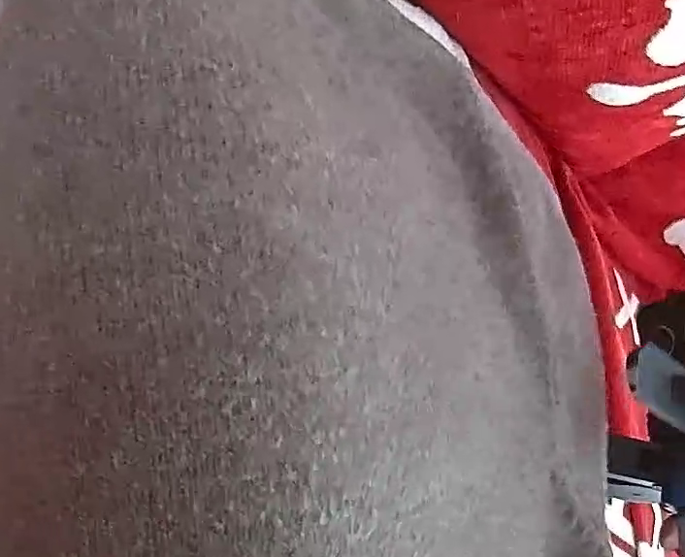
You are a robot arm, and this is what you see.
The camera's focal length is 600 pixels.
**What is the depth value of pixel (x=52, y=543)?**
7.3 centimeters

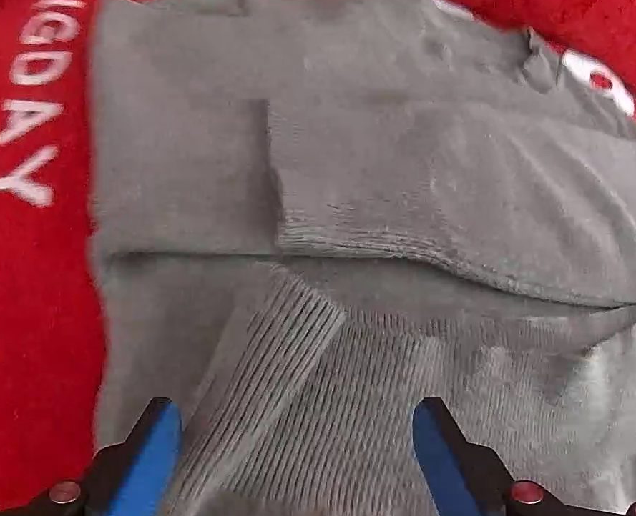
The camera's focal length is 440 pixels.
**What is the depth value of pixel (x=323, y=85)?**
21.1 centimeters

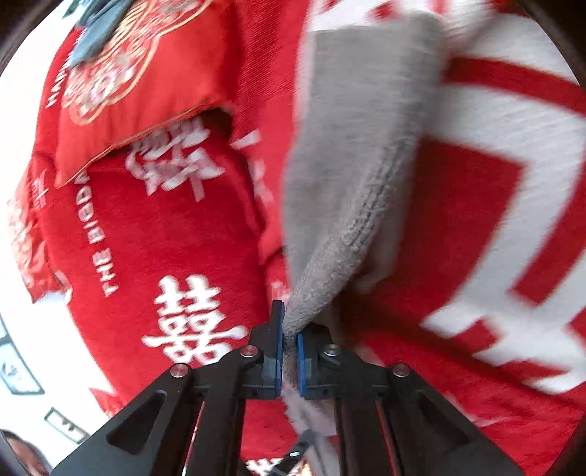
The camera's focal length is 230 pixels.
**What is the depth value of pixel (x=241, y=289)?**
39.9 centimeters

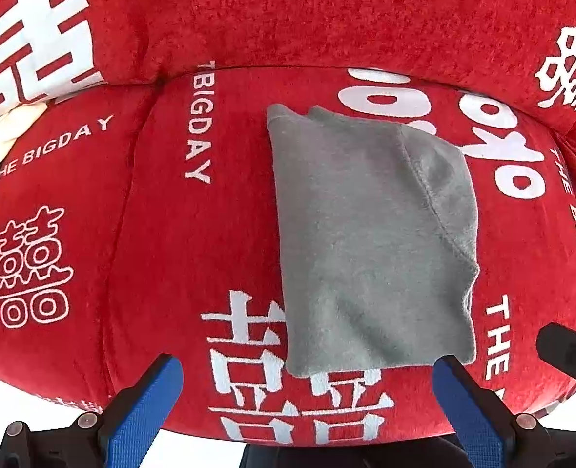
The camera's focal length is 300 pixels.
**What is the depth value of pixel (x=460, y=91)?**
39.5 centimeters

